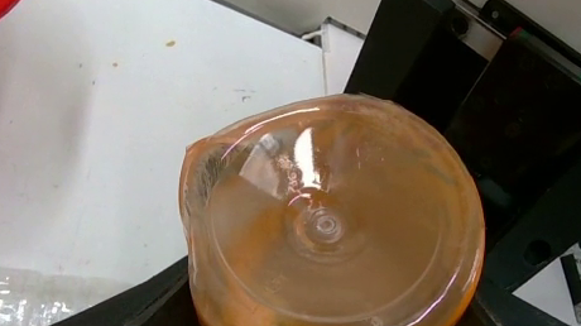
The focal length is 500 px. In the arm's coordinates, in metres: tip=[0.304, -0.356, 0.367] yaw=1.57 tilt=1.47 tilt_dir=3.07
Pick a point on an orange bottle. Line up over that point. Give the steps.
Orange bottle: at (331, 209)
Spot straight below the gripper: (327, 256)
Gap right in the picture ≈ -0.024 m
Gap up in the picture ≈ -0.011 m (measured in the arm's xy plane; from this camera angle, the point appears above the landing spot)
Picture right, in the arm's axes = (cos(yaw), sin(yaw)) = (cos(1.57), sin(1.57)) = (0.001, 1.000)
Picture up, in the arm's axes = (-sin(yaw), cos(yaw)) = (-1.000, 0.001)
Move = gap right * picture right + gap up * picture up = -0.024 * (0.001, 1.000) + (-0.011) * (-1.000, 0.001) = (0.011, -0.024) m
Target = tip + move = (0.304, -0.356) + (0.011, -0.024) = (0.315, -0.380) m
Length of the move = sqrt(0.011^2 + (-0.024)^2) = 0.026 m
Lined up before moving (within 0.02 m)? 0.026 >= 0.02, so no
